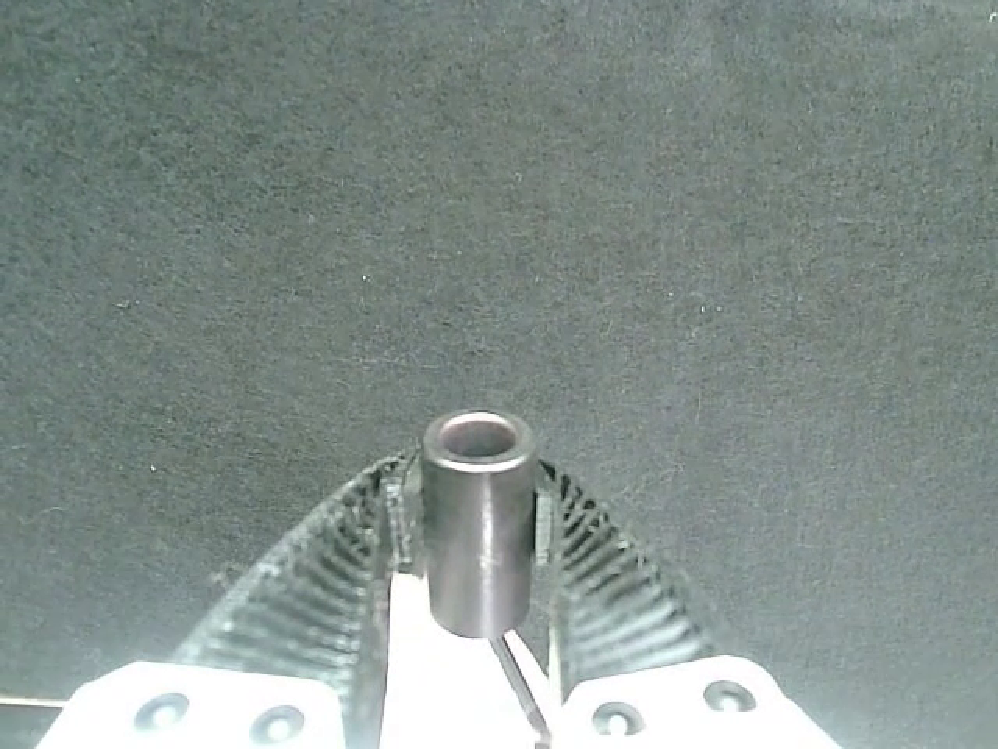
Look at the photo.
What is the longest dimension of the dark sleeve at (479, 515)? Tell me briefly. Approximately 41 millimetres.
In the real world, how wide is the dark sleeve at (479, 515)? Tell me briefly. Probably around 19 millimetres.
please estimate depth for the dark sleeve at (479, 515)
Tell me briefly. Roughly 117 millimetres.
